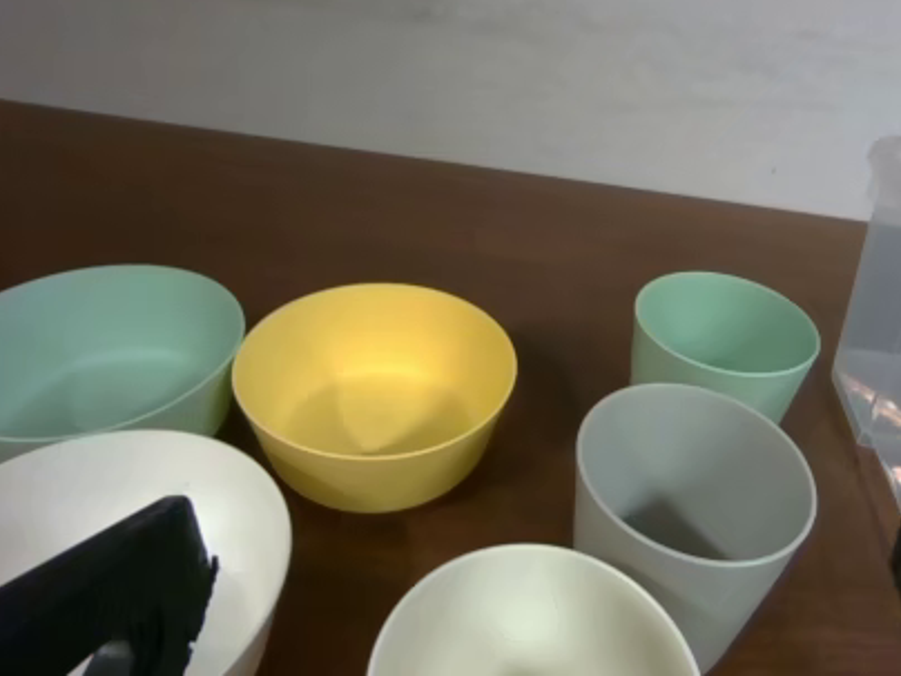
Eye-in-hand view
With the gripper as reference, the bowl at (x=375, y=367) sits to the left.
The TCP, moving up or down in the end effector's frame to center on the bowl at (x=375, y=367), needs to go 5 inches down.
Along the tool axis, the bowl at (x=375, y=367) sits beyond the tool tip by 9 inches.
